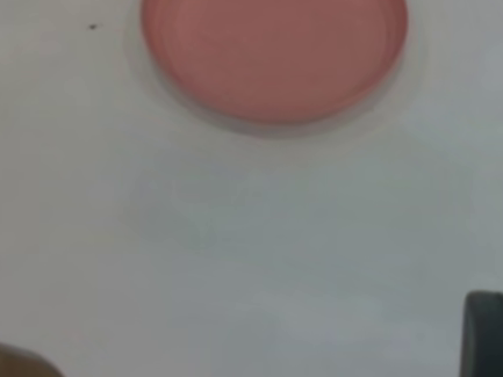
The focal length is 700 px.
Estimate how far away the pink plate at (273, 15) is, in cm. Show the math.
True span ~ 20.4 cm
Edges: (142, 21), (407, 21)
Apparent span = 407 - 142 = 265 px
Depth = focal length * true span / apparent span = 700 * 20.4 / 265 = 53.9 cm
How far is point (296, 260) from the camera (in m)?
0.459
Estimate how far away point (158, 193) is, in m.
0.478
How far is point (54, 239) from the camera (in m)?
0.456
